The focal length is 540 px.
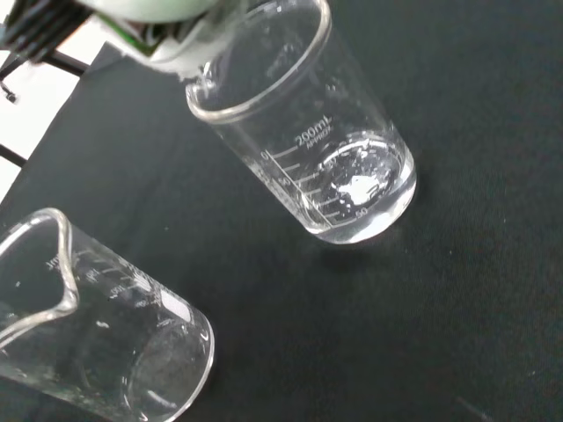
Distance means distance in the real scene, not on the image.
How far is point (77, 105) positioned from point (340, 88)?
448 millimetres

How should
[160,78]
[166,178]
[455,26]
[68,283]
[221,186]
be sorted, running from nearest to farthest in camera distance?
[68,283] < [455,26] < [221,186] < [166,178] < [160,78]

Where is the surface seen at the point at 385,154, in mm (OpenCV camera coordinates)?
(45, -25, 235)

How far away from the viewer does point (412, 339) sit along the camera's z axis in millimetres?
214

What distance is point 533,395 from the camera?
180 mm

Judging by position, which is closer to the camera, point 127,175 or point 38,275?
point 38,275

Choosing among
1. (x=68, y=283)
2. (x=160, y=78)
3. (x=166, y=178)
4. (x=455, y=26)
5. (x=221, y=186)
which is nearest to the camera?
(x=68, y=283)

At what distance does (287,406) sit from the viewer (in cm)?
22.8

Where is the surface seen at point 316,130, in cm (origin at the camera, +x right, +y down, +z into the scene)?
(1.2, -3.1, 20.7)

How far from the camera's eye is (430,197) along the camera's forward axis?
0.25 meters

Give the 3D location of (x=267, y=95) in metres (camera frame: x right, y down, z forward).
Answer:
(-0.006, -0.041, 0.187)

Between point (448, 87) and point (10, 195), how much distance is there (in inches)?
17.14

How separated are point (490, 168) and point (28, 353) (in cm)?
20.7

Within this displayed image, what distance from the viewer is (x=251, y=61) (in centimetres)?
24.3

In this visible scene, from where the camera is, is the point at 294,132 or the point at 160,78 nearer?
the point at 294,132

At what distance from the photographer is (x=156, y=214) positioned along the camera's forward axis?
37.1 cm

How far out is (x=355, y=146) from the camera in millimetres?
222

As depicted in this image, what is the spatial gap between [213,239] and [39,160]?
1.030 feet

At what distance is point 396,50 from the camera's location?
1.078 feet

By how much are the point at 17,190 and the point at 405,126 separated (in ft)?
1.34

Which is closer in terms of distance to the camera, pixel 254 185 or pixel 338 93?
pixel 338 93

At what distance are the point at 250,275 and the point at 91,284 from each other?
9.2cm

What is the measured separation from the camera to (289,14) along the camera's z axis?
0.744 ft
